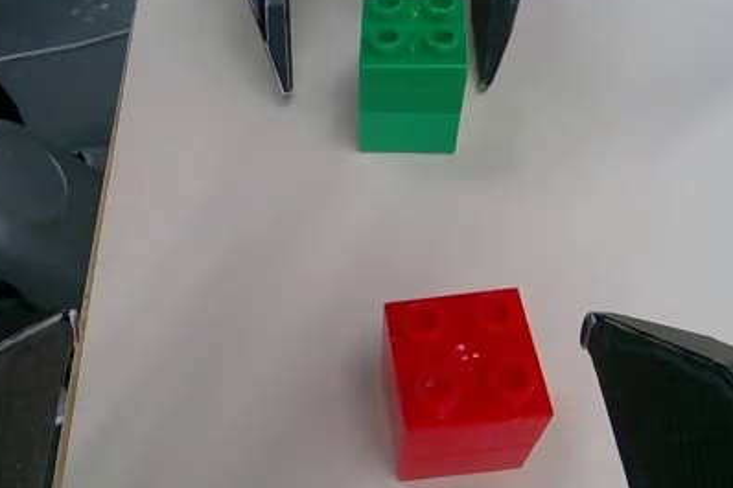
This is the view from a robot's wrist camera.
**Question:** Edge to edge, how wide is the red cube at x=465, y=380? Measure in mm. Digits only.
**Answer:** 31

